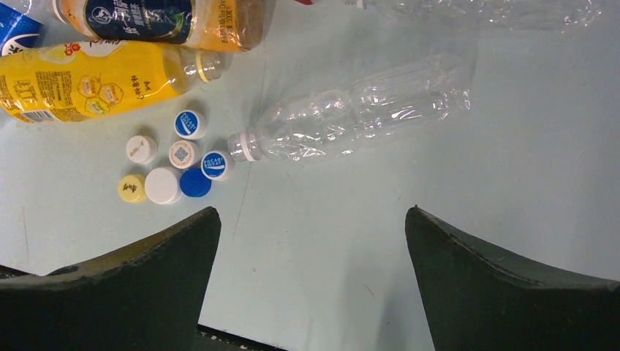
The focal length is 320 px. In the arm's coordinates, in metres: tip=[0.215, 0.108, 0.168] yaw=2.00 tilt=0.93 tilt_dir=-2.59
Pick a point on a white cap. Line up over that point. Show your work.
White cap: at (162, 189)
Spot straight below the gripper: (340, 199)
Offset right in the image: about -0.184 m
Offset up in the image: about 0.012 m
Image right, in the arm's axes = (cos(yaw), sin(yaw)) = (cos(2.00), sin(2.00)) = (-0.416, 0.909)
Image up, in the arm's axes = (-sin(yaw), cos(yaw)) = (-0.909, -0.416)
Move = offset right * image right + offset up * image up = -0.184 * (-0.416, 0.909) + 0.012 * (-0.909, -0.416) = (0.066, -0.172) m
Goal = tip + move = (0.215, 0.108) + (0.066, -0.172) = (0.281, -0.064) m
Distance to move = sqrt(0.066^2 + (-0.172)^2) = 0.184 m
Lined up already (within 0.02 m)? 0.184 >= 0.02, so no
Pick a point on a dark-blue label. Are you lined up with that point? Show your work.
Dark-blue label: at (134, 20)
Spot straight below the gripper: (340, 199)
Offset right in the image: about -0.184 m
Offset up in the image: about 0.169 m
Image right, in the arm's axes = (cos(yaw), sin(yaw)) = (cos(2.00), sin(2.00)) = (-0.416, 0.909)
Image up, in the arm's axes = (-sin(yaw), cos(yaw)) = (-0.909, -0.416)
Move = offset right * image right + offset up * image up = -0.184 * (-0.416, 0.909) + 0.169 * (-0.909, -0.416) = (-0.077, -0.238) m
Goal = tip + move = (0.215, 0.108) + (-0.077, -0.238) = (0.138, -0.130) m
Distance to move = sqrt((-0.077)^2 + (-0.238)^2) = 0.250 m
Lined up (within 0.02 m)? 0.250 >= 0.02, so no
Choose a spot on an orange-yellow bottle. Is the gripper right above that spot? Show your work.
Orange-yellow bottle: at (210, 25)
Spot straight below the gripper: (340, 199)
Offset right in the image: about -0.112 m
Offset up in the image: about 0.160 m
Image right, in the arm's axes = (cos(yaw), sin(yaw)) = (cos(2.00), sin(2.00)) = (-0.416, 0.909)
Image up, in the arm's axes = (-sin(yaw), cos(yaw)) = (-0.909, -0.416)
Move = offset right * image right + offset up * image up = -0.112 * (-0.416, 0.909) + 0.160 * (-0.909, -0.416) = (-0.099, -0.168) m
Goal = tip + move = (0.215, 0.108) + (-0.099, -0.168) = (0.116, -0.060) m
Distance to move = sqrt((-0.099)^2 + (-0.168)^2) = 0.195 m
Lined up (within 0.02 m)? 0.195 >= 0.02, so no
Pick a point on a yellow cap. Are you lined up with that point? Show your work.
Yellow cap: at (132, 193)
Spot straight below the gripper: (340, 199)
Offset right in the image: about -0.218 m
Offset up in the image: about 0.007 m
Image right, in the arm's axes = (cos(yaw), sin(yaw)) = (cos(2.00), sin(2.00)) = (-0.416, 0.909)
Image up, in the arm's axes = (-sin(yaw), cos(yaw)) = (-0.909, -0.416)
Move = offset right * image right + offset up * image up = -0.218 * (-0.416, 0.909) + 0.007 * (-0.909, -0.416) = (0.084, -0.201) m
Goal = tip + move = (0.215, 0.108) + (0.084, -0.201) = (0.299, -0.093) m
Distance to move = sqrt(0.084^2 + (-0.201)^2) = 0.218 m
Lined up (within 0.02 m)? 0.218 >= 0.02, so no
